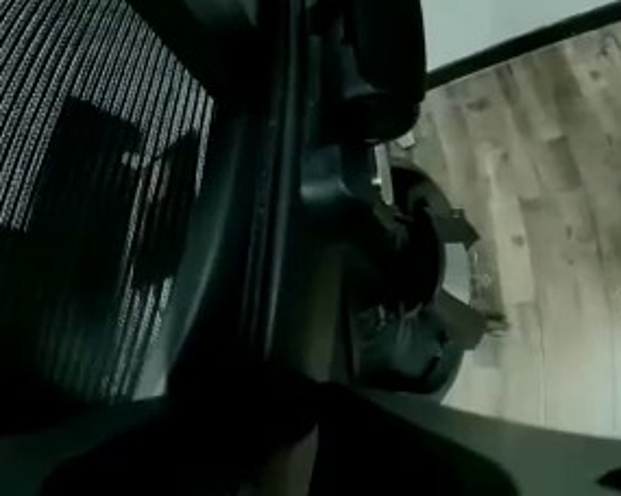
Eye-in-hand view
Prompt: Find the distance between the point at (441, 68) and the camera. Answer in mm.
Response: Maybe 1045 millimetres.

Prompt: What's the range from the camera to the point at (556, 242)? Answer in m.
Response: 0.847 metres, roughly.

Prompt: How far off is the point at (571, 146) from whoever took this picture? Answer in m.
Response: About 0.839 metres.

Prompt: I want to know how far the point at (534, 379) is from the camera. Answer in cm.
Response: Roughly 81.6 centimetres from the viewpoint.

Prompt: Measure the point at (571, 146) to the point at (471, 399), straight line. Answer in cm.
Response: They're about 80.0 centimetres apart.

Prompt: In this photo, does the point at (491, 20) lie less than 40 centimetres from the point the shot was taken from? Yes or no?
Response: No.

